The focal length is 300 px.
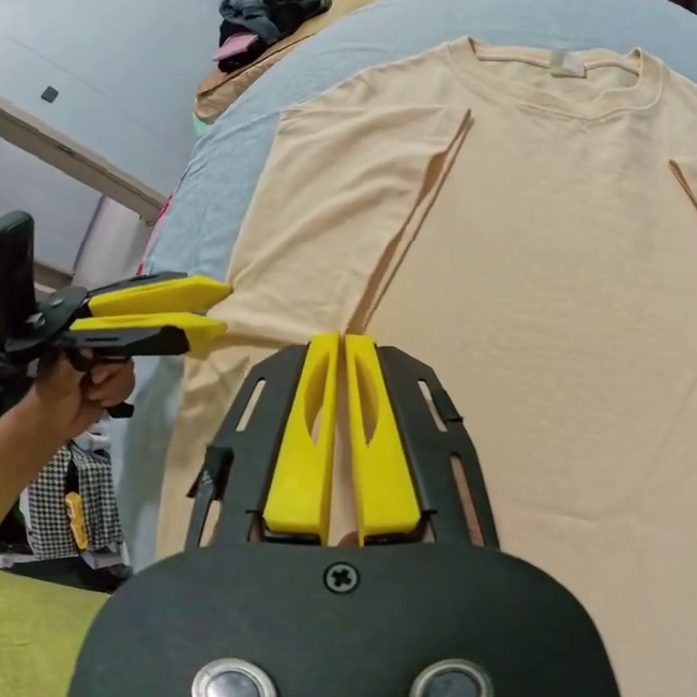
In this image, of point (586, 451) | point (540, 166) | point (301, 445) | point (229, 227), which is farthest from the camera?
point (229, 227)

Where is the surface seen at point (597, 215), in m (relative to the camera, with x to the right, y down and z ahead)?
(0.150, -0.080, 0.131)

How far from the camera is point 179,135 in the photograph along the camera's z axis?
1.633 meters

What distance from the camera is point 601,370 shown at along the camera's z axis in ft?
0.391

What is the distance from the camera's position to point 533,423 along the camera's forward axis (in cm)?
13.0

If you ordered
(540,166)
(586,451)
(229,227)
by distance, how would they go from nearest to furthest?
(586,451) < (540,166) < (229,227)

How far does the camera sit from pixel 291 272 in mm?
211

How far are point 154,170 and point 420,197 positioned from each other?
2290mm

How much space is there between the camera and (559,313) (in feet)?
0.442

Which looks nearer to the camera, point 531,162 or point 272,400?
point 272,400

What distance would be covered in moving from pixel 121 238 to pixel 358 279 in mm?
3014

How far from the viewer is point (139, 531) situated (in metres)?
0.235

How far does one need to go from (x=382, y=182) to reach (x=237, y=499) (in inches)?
8.53

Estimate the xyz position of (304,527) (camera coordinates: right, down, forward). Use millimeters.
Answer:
(-10, 39, 58)

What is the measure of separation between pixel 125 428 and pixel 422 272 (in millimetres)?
340

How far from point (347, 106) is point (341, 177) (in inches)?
4.19

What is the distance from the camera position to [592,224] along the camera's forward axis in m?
0.132

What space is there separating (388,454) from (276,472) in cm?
2.9

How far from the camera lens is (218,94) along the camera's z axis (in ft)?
3.786

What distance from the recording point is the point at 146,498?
236mm

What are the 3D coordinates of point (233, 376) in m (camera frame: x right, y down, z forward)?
(-0.081, 0.019, 0.201)

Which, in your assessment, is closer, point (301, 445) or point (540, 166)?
point (301, 445)
